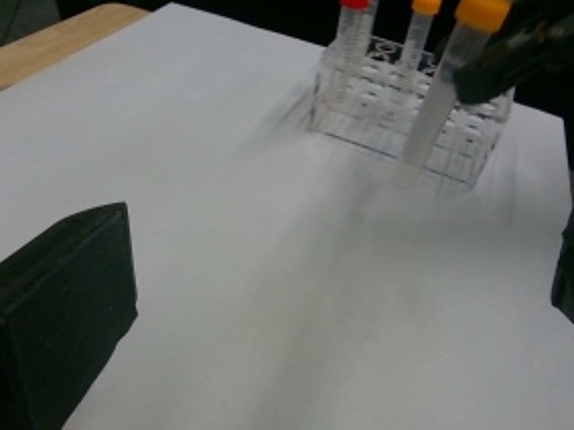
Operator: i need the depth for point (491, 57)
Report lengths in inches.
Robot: 8 in, roughly.
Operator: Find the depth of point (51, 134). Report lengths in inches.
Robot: Approximately 14 in.
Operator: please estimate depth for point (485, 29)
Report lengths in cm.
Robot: The depth is 19 cm.
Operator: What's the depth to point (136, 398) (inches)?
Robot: The depth is 9 in.
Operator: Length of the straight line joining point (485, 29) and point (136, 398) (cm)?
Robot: It's about 24 cm.
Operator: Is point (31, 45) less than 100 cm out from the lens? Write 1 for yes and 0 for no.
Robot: 1
